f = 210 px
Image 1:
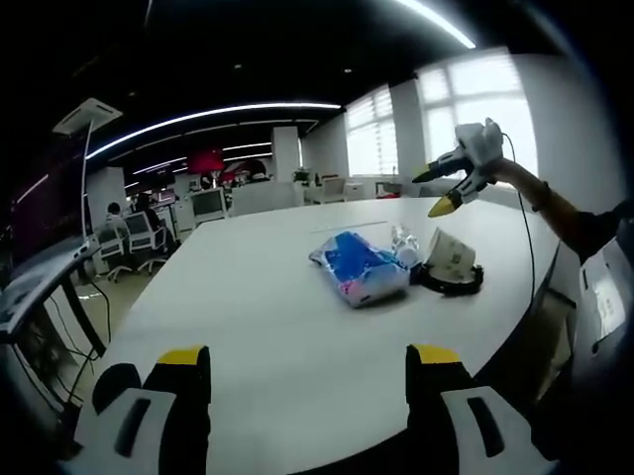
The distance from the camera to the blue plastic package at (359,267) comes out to 29.0 centimetres.
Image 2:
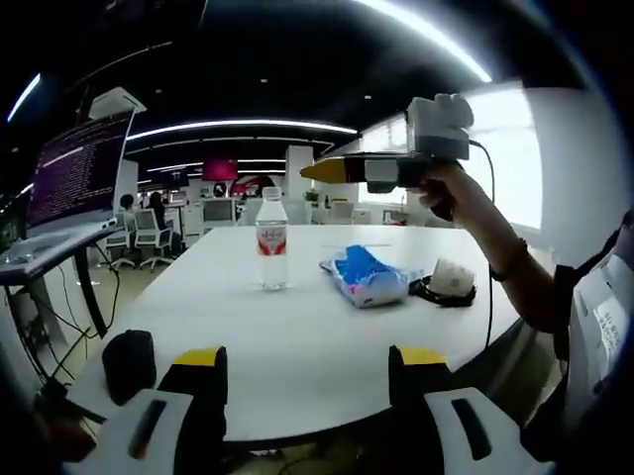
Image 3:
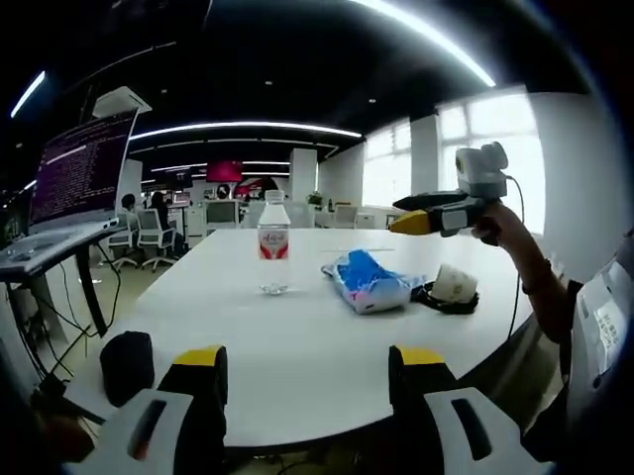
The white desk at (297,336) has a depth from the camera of 24.6 centimetres.
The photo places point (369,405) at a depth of 14.2 centimetres.
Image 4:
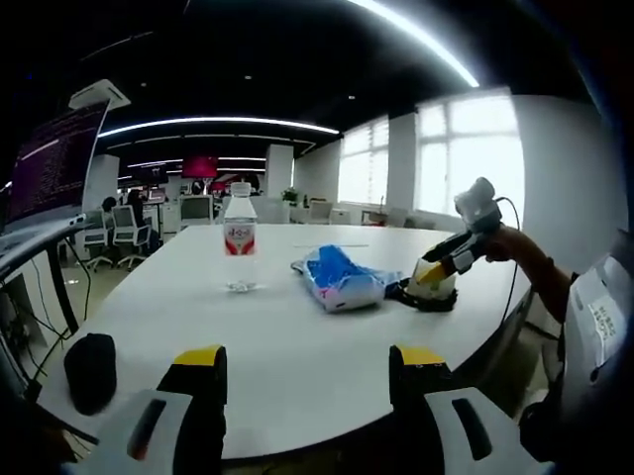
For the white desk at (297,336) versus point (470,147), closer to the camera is the white desk at (297,336).
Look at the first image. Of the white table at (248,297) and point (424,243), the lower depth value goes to the white table at (248,297).
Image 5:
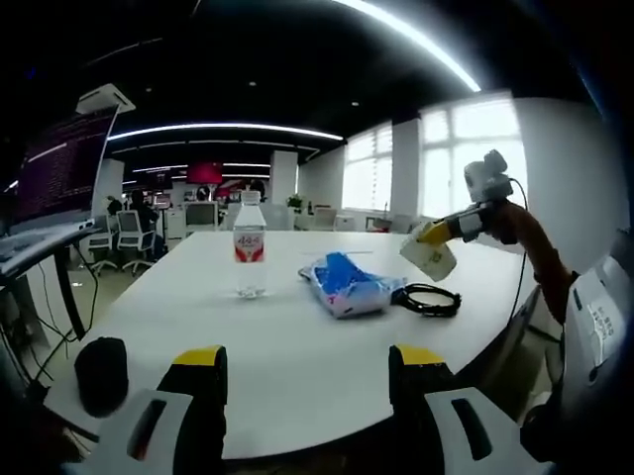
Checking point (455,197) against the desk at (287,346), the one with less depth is the desk at (287,346).
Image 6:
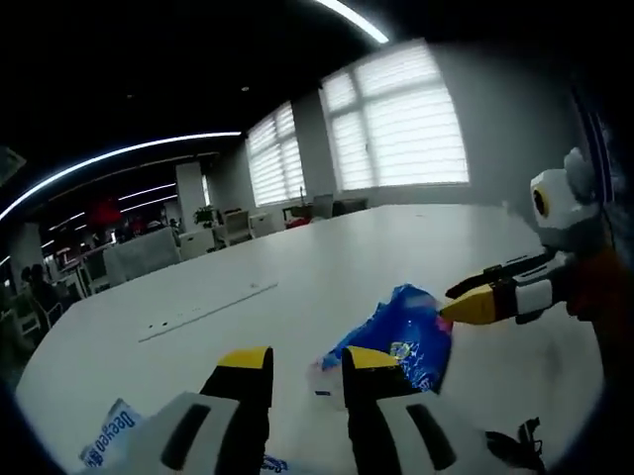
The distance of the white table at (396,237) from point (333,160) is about 225.7 centimetres.
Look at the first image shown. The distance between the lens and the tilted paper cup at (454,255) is 29.1 centimetres.
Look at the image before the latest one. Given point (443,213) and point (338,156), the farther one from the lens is point (338,156).
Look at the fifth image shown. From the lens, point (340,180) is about 510.6 centimetres away.
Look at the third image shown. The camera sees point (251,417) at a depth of 12.5 centimetres.
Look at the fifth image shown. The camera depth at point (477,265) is 63.6 centimetres.
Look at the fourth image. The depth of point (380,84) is 234.0 centimetres.
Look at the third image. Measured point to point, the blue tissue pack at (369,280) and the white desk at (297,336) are 14.4 centimetres apart.
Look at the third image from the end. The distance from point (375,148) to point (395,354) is 429.7 centimetres.
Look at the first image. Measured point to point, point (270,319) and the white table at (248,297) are 7.6 centimetres apart.
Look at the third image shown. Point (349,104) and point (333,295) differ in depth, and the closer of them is point (333,295).
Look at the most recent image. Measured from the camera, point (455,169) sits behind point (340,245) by 97.5 centimetres.
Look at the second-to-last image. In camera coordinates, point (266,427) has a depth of 11.5 centimetres.
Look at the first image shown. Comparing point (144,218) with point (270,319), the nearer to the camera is point (270,319).
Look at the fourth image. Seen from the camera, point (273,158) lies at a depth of 579.3 centimetres.
